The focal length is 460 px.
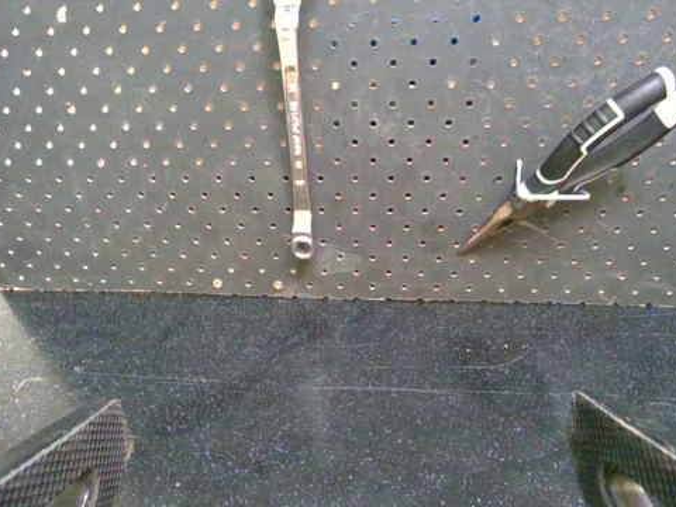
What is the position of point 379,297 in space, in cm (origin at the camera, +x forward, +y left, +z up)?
(38.4, -3.5, -3.7)

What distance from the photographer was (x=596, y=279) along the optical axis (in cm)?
35.8

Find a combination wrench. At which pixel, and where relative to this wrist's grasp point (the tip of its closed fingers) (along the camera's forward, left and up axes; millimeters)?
(295, 127), offset (224, 30, 124)

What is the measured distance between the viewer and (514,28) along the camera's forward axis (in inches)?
11.27

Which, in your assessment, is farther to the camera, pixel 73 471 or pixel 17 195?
pixel 17 195

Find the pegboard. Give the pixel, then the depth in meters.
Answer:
(107, 141), 0.344 meters

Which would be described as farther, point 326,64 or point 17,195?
point 17,195

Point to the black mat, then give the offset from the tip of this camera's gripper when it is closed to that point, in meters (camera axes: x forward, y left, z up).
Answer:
[347,368], offset (0.221, -0.007, -0.044)

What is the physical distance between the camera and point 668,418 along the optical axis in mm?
270

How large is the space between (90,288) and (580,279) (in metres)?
0.417

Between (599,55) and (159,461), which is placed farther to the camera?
(599,55)

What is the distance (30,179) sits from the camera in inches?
14.33

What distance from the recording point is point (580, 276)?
1.175 ft

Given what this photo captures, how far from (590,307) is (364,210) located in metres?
0.199

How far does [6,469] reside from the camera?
2.72 inches

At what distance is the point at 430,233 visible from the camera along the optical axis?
1.160 feet

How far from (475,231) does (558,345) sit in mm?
102

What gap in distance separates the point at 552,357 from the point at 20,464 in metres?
0.321

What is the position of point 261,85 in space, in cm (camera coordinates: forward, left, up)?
(31.6, 5.3, 11.7)

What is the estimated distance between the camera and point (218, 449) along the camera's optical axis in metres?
0.264
